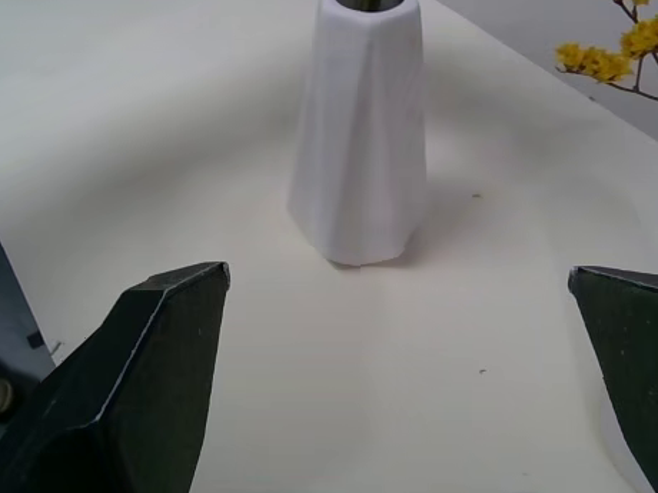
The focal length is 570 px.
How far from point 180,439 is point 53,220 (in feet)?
0.992

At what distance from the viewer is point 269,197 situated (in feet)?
1.162

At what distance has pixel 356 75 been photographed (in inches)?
9.36

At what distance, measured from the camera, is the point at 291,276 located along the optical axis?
32.0 cm

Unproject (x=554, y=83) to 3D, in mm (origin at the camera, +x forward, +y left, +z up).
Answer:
(431, -178, 129)

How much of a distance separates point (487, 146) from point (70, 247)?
0.902 feet

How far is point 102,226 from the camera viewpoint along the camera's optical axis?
0.340m

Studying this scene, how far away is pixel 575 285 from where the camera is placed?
0.100 meters

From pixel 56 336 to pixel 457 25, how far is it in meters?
0.390

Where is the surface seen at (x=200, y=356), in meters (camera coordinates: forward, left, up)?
(0.090, 0.020, -0.017)

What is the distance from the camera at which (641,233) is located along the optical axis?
343 millimetres

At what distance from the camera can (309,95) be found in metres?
0.263

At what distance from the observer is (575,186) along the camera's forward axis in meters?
0.366

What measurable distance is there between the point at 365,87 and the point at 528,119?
21.3 centimetres

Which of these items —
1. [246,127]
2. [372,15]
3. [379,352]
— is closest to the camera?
[372,15]

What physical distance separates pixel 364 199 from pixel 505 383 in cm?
11.7

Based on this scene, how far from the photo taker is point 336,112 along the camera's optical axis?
0.254 meters

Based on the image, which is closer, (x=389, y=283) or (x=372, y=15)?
(x=372, y=15)

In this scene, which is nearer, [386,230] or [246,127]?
[386,230]

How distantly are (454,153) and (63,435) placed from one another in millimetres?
353

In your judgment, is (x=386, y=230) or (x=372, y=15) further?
(x=386, y=230)

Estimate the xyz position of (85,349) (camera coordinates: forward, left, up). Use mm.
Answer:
(67, 28, -12)

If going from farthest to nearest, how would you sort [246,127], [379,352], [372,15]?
[246,127] > [379,352] > [372,15]
